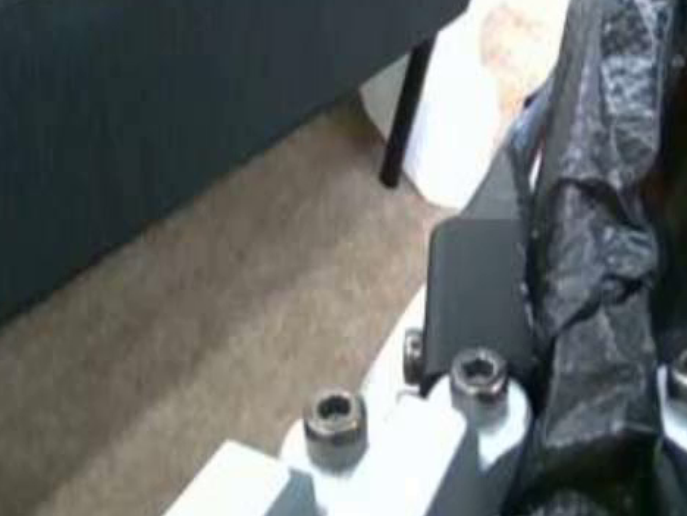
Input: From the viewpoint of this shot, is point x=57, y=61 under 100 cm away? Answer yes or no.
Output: yes
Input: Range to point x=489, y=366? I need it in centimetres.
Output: Roughly 9.5 cm from the viewpoint.
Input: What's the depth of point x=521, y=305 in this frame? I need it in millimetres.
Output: Roughly 106 mm.
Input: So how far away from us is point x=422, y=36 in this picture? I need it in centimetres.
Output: Estimated at 74.8 cm.
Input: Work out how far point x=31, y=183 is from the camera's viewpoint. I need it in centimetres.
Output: I'd estimate 44.6 cm.
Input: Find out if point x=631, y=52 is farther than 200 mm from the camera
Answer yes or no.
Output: no
